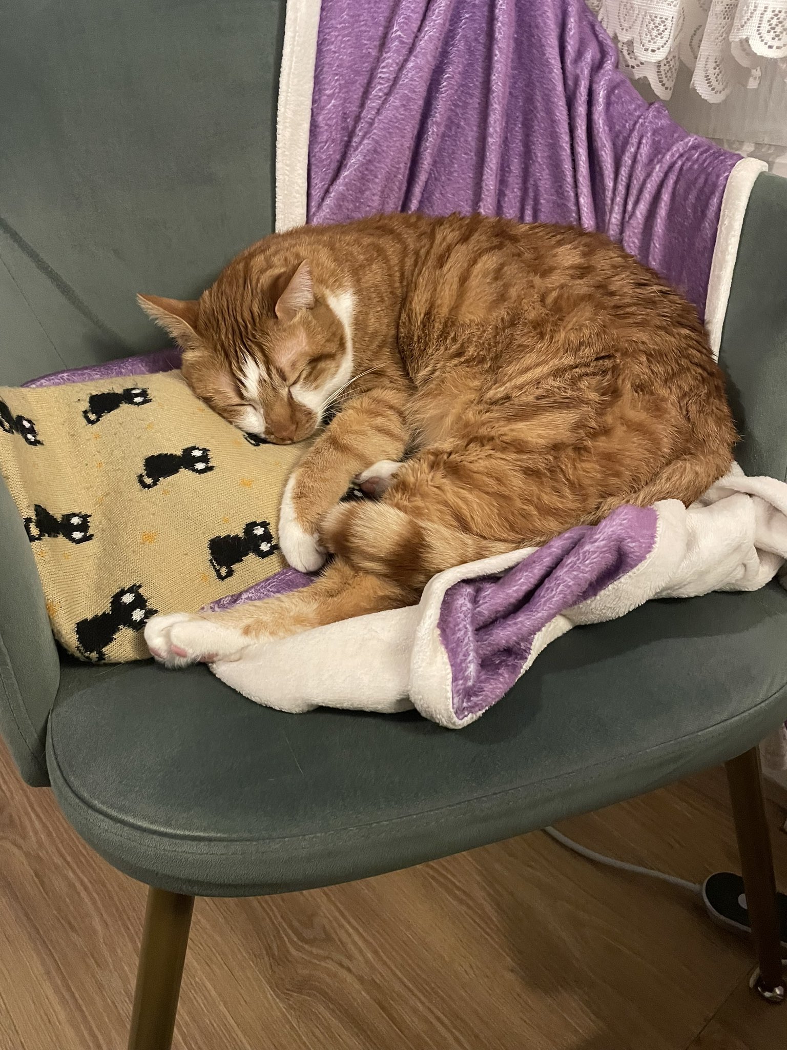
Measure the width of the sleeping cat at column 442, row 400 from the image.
13.0 inches

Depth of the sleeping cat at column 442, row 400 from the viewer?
29.3 inches

